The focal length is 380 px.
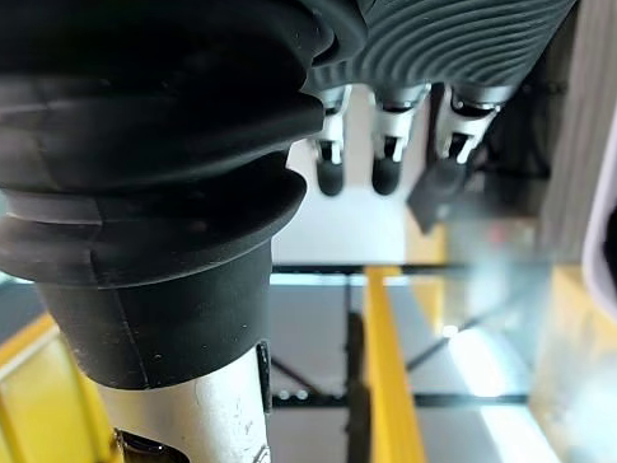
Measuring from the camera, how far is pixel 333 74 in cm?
10.1

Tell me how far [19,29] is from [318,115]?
0.145 feet

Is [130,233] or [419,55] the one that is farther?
[419,55]

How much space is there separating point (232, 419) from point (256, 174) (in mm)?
59

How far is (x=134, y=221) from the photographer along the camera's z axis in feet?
0.204

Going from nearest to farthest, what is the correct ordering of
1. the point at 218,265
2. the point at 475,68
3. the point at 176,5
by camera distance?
the point at 176,5, the point at 218,265, the point at 475,68

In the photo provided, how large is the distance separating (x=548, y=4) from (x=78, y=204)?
10.0cm

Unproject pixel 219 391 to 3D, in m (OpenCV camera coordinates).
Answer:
(-0.020, 0.036, 0.087)

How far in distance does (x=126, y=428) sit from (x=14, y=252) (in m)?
0.047

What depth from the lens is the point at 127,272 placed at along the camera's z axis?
0.204ft

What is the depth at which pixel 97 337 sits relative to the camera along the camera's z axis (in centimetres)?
7.6

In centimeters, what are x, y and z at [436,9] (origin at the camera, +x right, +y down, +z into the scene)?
(2.7, -4.6, 7.9)

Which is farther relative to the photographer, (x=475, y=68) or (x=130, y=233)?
(x=475, y=68)

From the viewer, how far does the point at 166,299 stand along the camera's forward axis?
7.3 cm

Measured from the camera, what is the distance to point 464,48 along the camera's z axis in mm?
94

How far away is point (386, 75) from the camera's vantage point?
104mm

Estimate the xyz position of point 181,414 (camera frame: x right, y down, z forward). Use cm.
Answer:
(-2.8, 4.0, 8.5)

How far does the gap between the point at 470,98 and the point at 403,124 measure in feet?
0.135

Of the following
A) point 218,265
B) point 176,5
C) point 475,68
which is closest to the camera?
point 176,5

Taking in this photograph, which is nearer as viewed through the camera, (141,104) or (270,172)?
(141,104)

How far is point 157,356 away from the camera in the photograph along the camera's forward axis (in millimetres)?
78

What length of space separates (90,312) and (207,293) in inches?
0.81

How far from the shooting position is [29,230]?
0.209 ft
